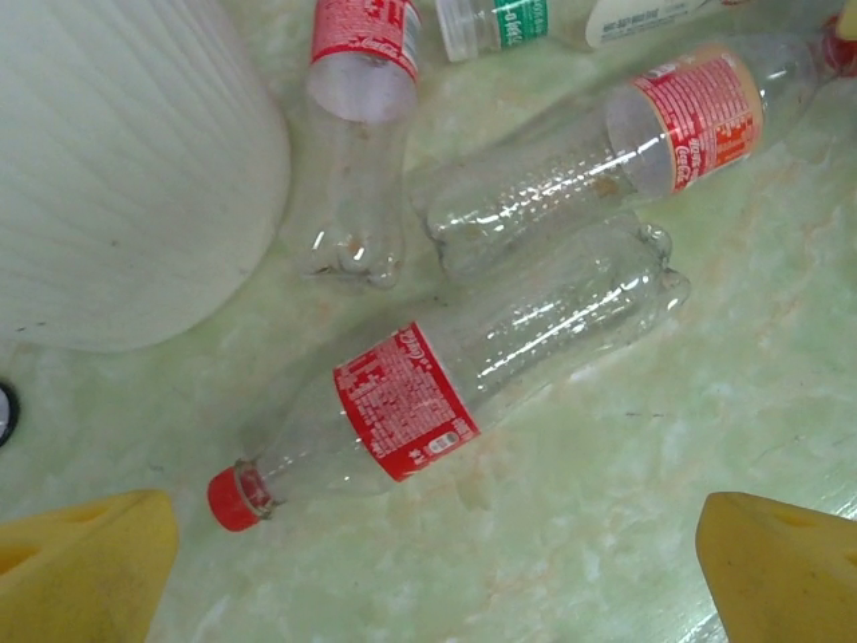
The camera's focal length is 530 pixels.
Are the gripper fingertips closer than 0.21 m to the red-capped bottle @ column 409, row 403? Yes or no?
yes
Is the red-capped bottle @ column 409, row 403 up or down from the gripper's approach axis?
down
